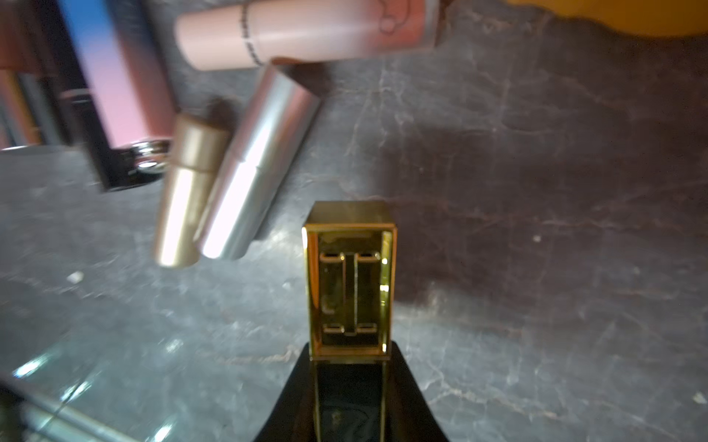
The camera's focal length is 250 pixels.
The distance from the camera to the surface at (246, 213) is 4.0 inches.
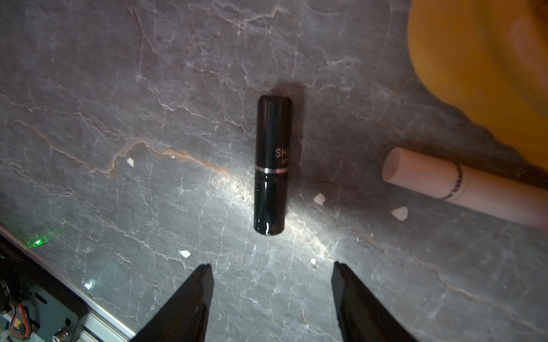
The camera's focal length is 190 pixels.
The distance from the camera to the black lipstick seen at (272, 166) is 4.2 inches.
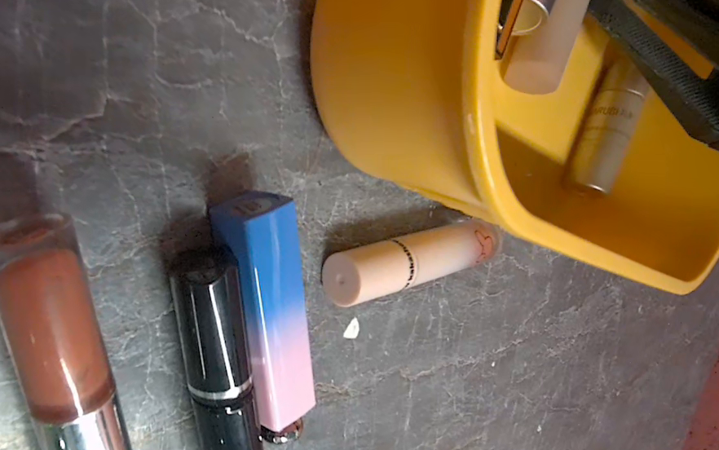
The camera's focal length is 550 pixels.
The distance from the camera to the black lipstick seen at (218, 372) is 6.0 inches.
